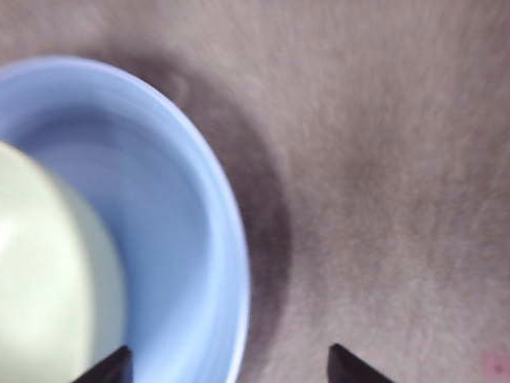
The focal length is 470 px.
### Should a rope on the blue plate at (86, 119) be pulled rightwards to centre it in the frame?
yes

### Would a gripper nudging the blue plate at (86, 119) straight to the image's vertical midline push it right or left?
right

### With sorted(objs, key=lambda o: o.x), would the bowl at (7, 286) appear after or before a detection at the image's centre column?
before

